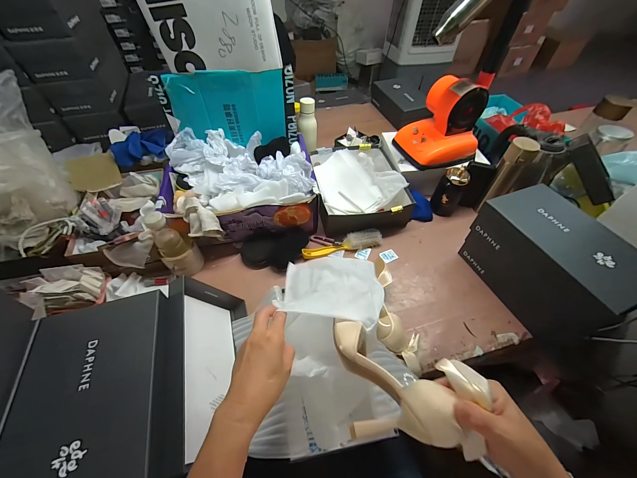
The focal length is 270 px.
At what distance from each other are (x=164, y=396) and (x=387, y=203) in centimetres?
70.4

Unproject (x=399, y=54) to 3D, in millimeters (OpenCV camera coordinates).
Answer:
(695, -1571, 2293)

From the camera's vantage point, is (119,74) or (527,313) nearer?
(527,313)

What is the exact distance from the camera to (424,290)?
68.6cm

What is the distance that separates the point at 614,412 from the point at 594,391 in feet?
0.200

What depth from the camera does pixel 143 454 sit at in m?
0.330

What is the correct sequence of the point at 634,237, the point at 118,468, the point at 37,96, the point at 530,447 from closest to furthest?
the point at 530,447 < the point at 118,468 < the point at 634,237 < the point at 37,96

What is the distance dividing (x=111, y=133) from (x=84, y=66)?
0.609 feet

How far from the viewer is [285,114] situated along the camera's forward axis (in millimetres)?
797

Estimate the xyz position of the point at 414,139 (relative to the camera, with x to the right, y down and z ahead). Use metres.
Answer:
(0.294, -0.305, 0.821)

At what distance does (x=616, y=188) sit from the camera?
796mm

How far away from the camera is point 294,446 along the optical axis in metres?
0.423

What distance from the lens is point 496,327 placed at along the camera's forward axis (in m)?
0.630

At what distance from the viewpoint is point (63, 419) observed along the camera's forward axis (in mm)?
351

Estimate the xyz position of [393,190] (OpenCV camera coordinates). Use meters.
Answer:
(0.225, -0.146, 0.806)

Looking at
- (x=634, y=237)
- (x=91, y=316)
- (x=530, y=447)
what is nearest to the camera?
(x=530, y=447)

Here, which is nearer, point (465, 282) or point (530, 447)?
point (530, 447)

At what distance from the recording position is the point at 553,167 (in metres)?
0.729

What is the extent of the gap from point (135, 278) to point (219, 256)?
206 millimetres

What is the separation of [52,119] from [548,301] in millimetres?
1433

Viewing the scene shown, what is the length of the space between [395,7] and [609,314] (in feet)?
8.735

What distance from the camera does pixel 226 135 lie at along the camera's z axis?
80.7cm

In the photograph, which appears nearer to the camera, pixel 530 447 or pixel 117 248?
pixel 530 447
